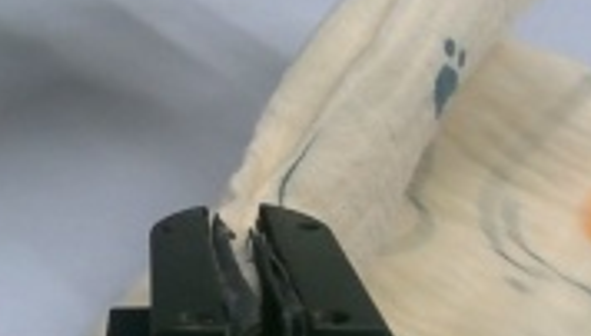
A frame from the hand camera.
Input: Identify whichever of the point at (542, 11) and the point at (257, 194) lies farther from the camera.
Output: The point at (542, 11).
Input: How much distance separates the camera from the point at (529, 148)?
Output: 20.2 centimeters.
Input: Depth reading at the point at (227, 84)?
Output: 22.5 centimeters.
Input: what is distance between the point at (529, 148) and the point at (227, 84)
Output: 8.7 centimeters.
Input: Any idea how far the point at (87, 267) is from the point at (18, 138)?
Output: 5.4 centimeters.
